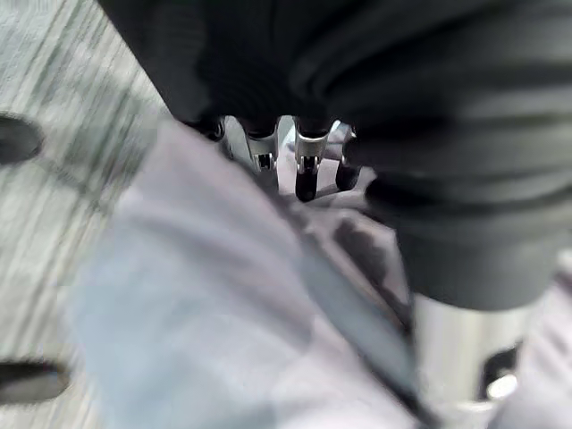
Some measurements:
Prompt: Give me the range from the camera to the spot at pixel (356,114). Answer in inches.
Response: ~2.7 inches

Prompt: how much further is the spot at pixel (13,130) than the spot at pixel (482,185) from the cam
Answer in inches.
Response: ~11.7 inches

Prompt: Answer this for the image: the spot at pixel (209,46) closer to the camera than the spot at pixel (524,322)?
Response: Yes

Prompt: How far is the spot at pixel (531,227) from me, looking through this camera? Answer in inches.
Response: ~2.7 inches

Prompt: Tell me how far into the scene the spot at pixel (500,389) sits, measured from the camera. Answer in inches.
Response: ~4.3 inches

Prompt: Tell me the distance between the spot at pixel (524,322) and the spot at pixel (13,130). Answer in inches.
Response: ~21.2 inches

